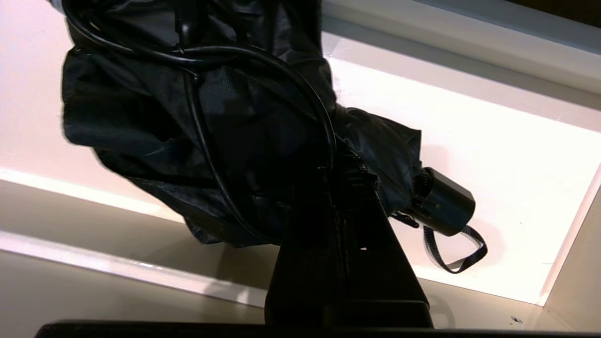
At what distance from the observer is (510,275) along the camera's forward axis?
257 mm

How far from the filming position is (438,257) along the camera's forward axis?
0.247 meters

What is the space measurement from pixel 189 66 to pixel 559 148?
27.0 cm

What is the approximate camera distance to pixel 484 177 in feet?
0.770

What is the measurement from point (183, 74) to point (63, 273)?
137 millimetres

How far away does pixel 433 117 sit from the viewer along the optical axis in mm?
222

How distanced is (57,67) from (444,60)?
275mm

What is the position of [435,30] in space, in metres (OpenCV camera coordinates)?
(0.082, -0.086, 0.182)

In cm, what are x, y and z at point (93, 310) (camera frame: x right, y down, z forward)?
(-10.6, 7.1, 15.1)

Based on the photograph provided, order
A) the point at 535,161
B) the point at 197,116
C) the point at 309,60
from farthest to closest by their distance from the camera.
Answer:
the point at 535,161
the point at 309,60
the point at 197,116

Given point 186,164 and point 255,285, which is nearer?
point 186,164

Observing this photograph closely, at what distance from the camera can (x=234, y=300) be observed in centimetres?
18.2

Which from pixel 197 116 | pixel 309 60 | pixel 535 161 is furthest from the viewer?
pixel 535 161

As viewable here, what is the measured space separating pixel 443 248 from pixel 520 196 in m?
0.073

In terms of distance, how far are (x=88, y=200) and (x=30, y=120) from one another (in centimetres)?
7.0

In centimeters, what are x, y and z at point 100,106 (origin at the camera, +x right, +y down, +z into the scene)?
(-9.2, -3.0, 13.6)

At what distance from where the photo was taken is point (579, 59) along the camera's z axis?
0.561 feet

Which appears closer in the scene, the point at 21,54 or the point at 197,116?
the point at 197,116

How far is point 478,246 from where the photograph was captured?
0.251 meters

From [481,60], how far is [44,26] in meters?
0.305

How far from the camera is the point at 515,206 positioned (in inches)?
9.52

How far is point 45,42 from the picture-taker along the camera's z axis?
8.14 inches

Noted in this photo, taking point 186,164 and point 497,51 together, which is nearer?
point 186,164
